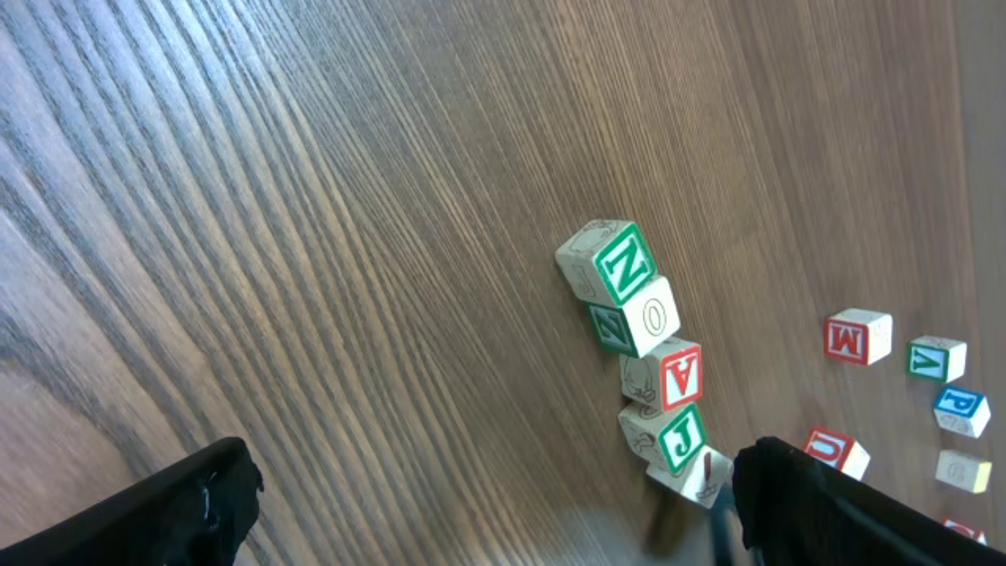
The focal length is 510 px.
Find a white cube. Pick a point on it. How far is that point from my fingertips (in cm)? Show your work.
Where the fingertips would meet: at (498, 465), depth ≈ 9.5 cm
White cube: at (857, 329), depth ≈ 35.2 cm
Forward = object depth − fingertip depth = 35.2 − 9.5 = 25.7 cm
Right of the fingertips ≈ 24.7 cm
Down from the fingertips ≈ -0.3 cm
Total distance = √(forward² + right² + down²) = √(25.7² + 24.7² + (-0.3)²) = 35.6 cm
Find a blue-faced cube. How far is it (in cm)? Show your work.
Location: (962, 409)
Edge pixels: (955, 432), (969, 390)
Size in pixels = √((969 − 955)² + (432 − 390)²) = 44 px
True size ≈ 4.1 cm
Depth = focal length × true size ÷ size in pixels = 510 × 4.1 ÷ 44 = 47.5 cm
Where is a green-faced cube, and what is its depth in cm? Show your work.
Location: (605, 261)
Edge pixels: (574, 288), (641, 235)
Size in pixels = √((641 − 574)² + (288 − 235)²) = 85 px
True size ≈ 3.9 cm
Depth = focal length × true size ÷ size in pixels = 510 × 3.9 ÷ 85 = 23.4 cm
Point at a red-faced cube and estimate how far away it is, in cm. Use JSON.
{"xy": [833, 447], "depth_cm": 36.3}
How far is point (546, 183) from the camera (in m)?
0.24
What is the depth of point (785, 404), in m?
0.36
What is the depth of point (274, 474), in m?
0.20
